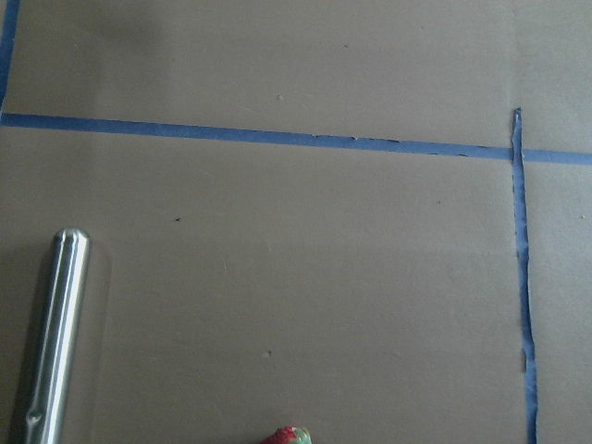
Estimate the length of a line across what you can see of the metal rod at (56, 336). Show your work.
True span: about 1.8 cm
Opposite edges: (42, 334), (74, 339)
Span in pixels = sqrt((74 - 42)^2 + (339 - 334)^2) = 32 px
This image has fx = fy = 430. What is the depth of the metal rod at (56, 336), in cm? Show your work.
Depth = focal length * true span / span in pixels = 430 * 1.8 / 32 = 24.2 cm
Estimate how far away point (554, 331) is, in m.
0.295
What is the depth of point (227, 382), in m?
0.266
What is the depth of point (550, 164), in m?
0.319
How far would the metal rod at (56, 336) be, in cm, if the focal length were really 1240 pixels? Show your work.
Depth = focal length * true span / span in pixels = 1240 * 1.8 / 32 = 69.8 cm
